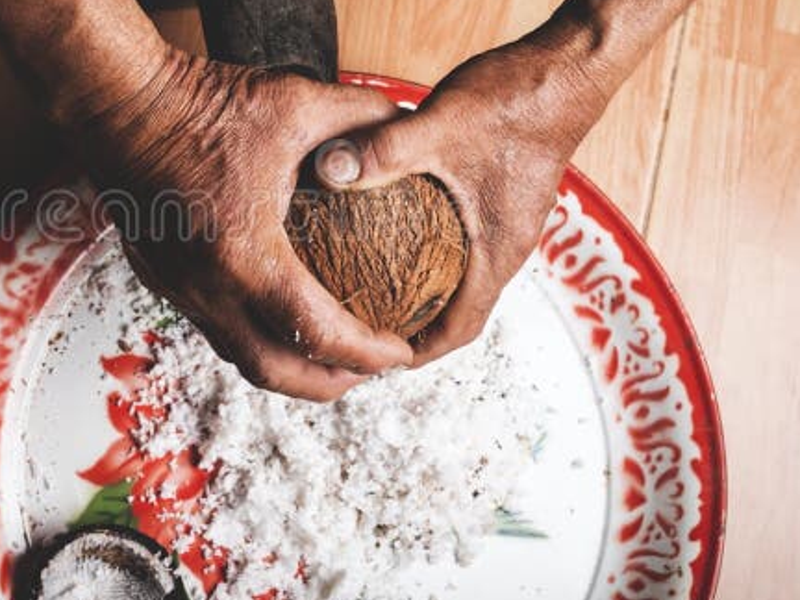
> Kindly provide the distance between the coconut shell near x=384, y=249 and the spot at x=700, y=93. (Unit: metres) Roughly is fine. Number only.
0.41
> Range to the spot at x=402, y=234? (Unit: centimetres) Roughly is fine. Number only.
65
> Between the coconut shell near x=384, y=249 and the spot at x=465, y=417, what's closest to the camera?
coconut shell near x=384, y=249
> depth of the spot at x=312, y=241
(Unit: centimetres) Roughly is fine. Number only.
65
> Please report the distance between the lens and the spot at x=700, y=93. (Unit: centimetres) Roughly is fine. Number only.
94
